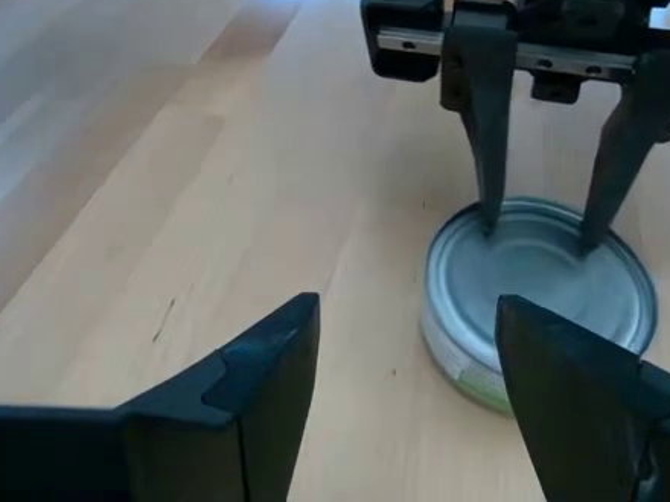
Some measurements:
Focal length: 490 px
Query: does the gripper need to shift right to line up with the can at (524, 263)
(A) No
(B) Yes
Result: B
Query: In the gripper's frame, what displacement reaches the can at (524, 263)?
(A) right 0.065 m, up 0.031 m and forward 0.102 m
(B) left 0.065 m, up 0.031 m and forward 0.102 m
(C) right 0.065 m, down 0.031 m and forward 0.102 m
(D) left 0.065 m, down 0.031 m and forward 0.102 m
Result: C
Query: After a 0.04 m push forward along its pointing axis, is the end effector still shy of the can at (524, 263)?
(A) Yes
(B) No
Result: A
